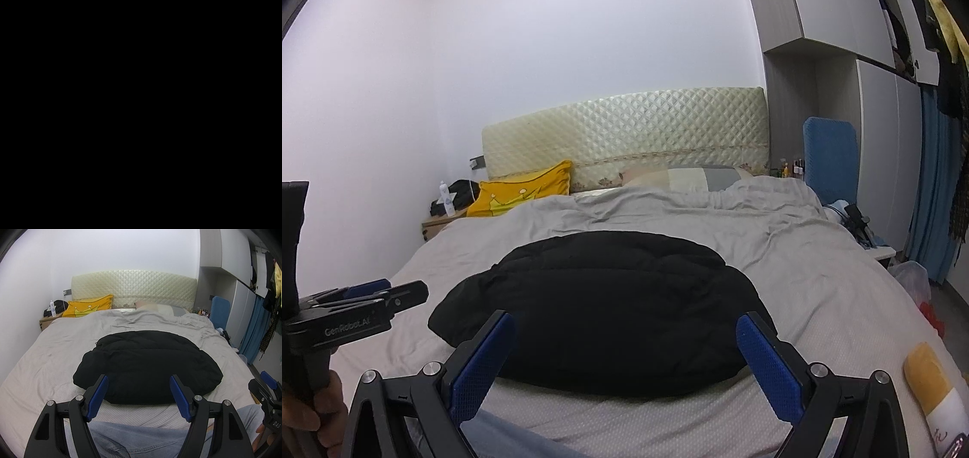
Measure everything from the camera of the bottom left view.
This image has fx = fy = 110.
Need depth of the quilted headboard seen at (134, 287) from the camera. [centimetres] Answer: 123.9
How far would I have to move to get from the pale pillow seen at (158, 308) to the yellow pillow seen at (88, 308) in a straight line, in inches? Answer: 31.6
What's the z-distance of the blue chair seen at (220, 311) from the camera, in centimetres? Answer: 102.4
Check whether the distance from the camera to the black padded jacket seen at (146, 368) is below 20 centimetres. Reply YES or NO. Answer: NO
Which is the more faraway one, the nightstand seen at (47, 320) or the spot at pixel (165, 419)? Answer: nightstand seen at (47, 320)
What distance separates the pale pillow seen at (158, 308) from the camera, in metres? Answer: 1.121
